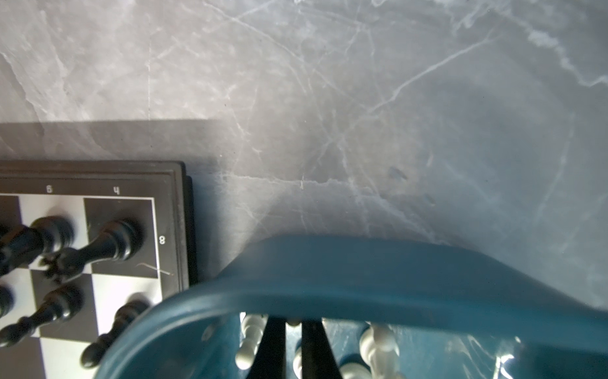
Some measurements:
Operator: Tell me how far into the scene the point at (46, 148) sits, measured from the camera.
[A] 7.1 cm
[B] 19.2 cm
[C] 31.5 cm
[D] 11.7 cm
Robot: D
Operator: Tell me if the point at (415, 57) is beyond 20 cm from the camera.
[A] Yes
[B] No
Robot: B
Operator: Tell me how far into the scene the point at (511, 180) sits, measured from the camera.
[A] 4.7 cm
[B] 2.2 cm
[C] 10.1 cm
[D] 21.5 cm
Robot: C
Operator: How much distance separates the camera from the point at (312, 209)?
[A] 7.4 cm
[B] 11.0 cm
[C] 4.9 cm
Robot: B
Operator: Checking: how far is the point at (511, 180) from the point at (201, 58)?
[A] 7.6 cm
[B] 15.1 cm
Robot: B
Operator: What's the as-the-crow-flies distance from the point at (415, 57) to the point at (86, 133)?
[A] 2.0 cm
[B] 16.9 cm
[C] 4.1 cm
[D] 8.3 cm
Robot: B
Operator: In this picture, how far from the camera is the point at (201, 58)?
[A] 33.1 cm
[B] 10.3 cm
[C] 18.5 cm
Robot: B
